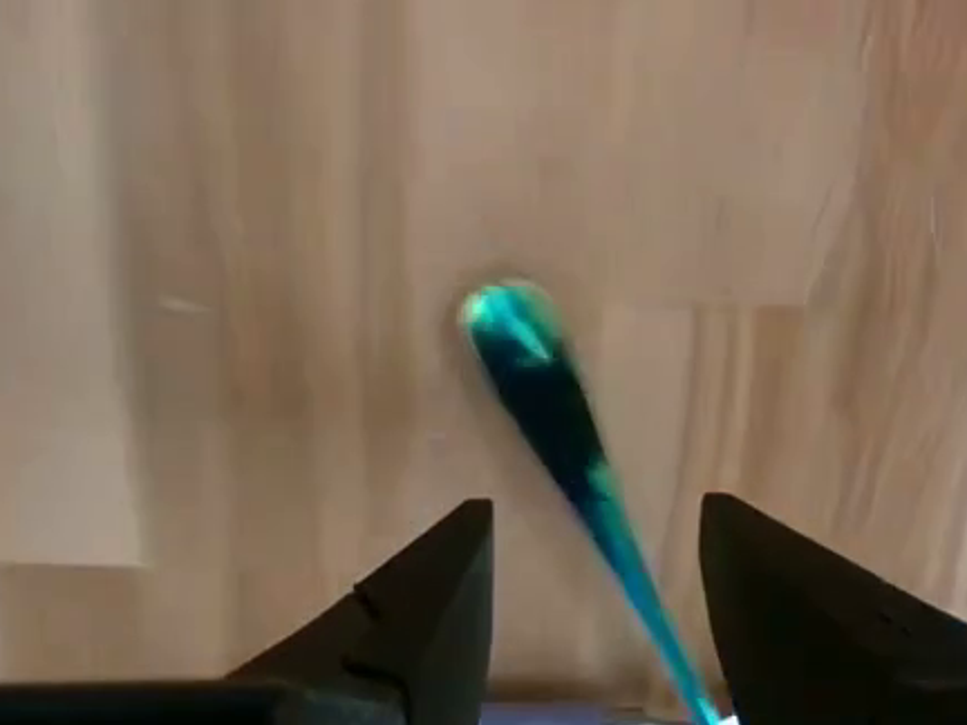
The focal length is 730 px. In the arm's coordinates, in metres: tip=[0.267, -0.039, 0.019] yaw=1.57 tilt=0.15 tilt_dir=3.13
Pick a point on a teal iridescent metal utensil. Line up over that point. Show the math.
Teal iridescent metal utensil: at (554, 426)
Going straight down, the gripper lands at: (587, 472)
Error right in the picture: about -0.007 m
Error up in the picture: about 0.009 m
Picture right, in the arm's axes = (cos(yaw), sin(yaw)) = (cos(1.57), sin(1.57)) = (0.001, 1.000)
Picture up, in the arm's axes = (-sin(yaw), cos(yaw)) = (-1.000, 0.001)
Move = error right * picture right + error up * picture up = -0.007 * (0.001, 1.000) + 0.009 * (-1.000, 0.001) = (-0.009, -0.007) m
Goal = tip + move = (0.267, -0.039) + (-0.009, -0.007) = (0.258, -0.046) m
Distance to move = sqrt((-0.009)^2 + (-0.007)^2) = 0.011 m
Lined up already (within 0.02 m)? 0.011 < 0.02, so yes
